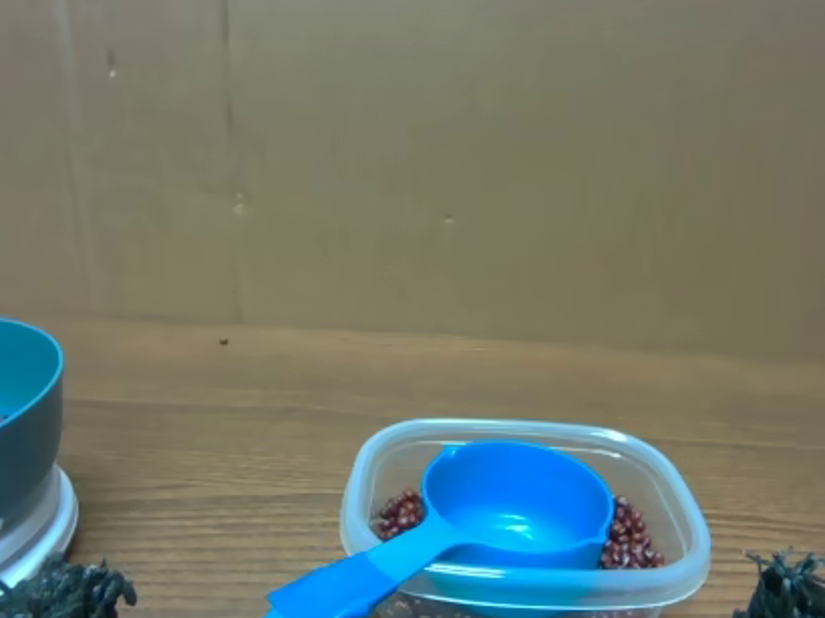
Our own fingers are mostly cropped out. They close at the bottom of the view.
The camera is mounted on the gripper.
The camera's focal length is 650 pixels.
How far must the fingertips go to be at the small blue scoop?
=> ~24.7cm
